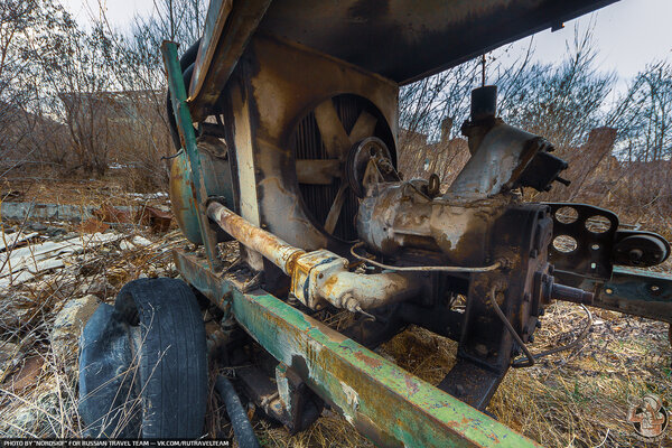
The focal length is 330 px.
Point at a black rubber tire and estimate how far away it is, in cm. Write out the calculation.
Pixel: (168, 356)
Edge pixels: (156, 279), (180, 437)
Span in pixels = sqrt((180 - 156)^2 + (437 - 279)^2) = 160 px
True span ≈ 63.1 cm
Depth = focal length * true span / span in pixels = 330 * 63.1 / 160 = 130.1 cm
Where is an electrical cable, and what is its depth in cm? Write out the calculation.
Pixel: (422, 268)
Edge pixels: (351, 253), (501, 267)
Span in pixels = sqrt((501 - 351)^2 + (267 - 253)^2) = 151 px
True span ≈ 50.8 cm
Depth = focal length * true span / span in pixels = 330 * 50.8 / 151 = 111.0 cm
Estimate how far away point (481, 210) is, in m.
1.138
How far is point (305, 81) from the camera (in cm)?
163.4
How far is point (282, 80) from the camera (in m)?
1.545
